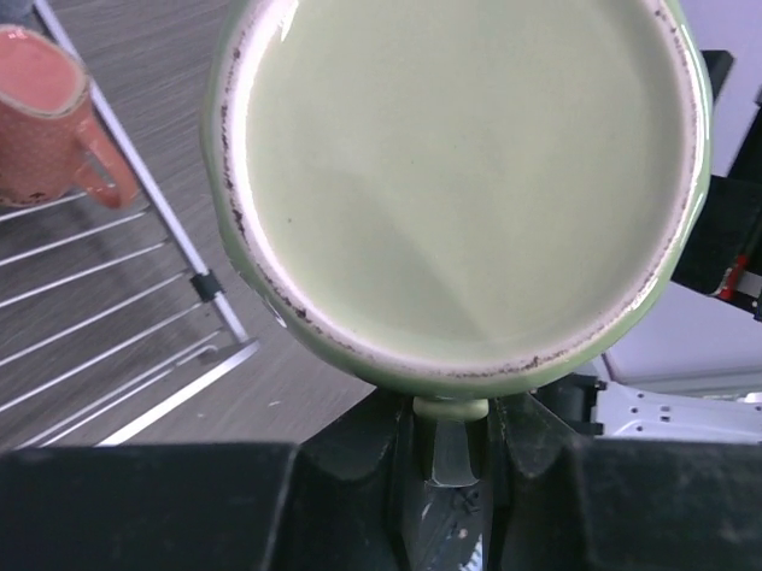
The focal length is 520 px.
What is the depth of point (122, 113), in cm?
39.2
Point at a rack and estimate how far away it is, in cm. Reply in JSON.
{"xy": [69, 258], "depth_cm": 34.8}
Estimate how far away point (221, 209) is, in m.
0.075
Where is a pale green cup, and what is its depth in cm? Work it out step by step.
Location: (456, 145)
Endpoints: (217, 209), (698, 209)
Size in pixels = 698 − 217 = 481 px
Actual size ≈ 7.1 cm
Distance from the camera = focal length × actual size / size in pixels = 520 × 7.1 / 481 = 7.7 cm
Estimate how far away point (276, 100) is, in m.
0.073
